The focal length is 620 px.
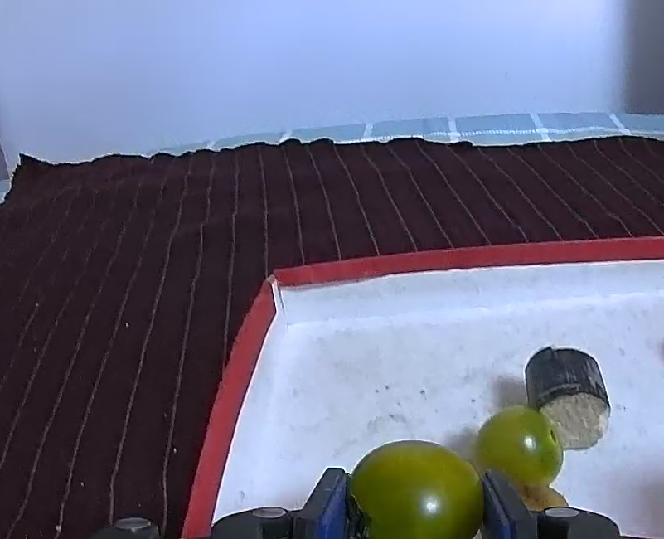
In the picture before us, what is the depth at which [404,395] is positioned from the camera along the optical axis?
28.3 centimetres

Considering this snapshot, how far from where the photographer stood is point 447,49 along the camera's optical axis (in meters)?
0.85

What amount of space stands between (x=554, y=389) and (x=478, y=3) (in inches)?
28.77

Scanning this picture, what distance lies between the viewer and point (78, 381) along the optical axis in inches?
13.08

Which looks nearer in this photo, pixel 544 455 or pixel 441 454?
pixel 441 454

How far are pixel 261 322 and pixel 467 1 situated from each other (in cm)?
68.5

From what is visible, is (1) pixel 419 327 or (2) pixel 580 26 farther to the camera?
(2) pixel 580 26

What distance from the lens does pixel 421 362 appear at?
30.1 cm

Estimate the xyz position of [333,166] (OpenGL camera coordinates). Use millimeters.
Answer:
(0, 93, -557)

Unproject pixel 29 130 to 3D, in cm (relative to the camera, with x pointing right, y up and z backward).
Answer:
(-58.4, 27.4, -107.4)

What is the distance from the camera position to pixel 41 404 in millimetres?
318

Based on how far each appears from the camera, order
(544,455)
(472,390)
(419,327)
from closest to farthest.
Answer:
(544,455)
(472,390)
(419,327)

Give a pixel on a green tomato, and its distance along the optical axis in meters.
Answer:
(417, 505), 0.125 meters

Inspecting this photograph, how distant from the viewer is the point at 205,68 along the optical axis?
94.9 cm

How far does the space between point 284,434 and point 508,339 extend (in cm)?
12.3

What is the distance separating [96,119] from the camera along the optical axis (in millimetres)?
1034

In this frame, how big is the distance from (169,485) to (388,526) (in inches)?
6.25

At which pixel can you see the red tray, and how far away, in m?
(220, 413), 0.247 m

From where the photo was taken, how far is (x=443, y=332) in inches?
12.58
